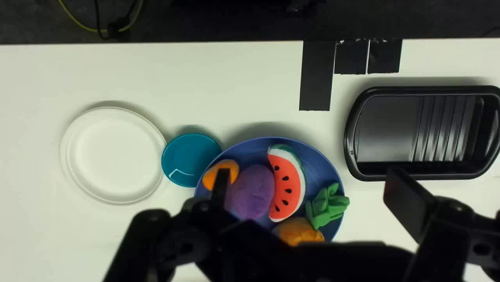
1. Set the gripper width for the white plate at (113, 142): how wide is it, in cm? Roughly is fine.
Best guess: 16cm.
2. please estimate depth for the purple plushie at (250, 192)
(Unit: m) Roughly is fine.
It's roughly 0.43m from the lens.
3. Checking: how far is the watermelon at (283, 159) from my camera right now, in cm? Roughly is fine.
43cm, roughly.
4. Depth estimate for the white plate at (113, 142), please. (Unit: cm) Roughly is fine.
Maybe 47cm.
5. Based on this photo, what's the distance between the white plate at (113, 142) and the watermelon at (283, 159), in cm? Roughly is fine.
Around 28cm.
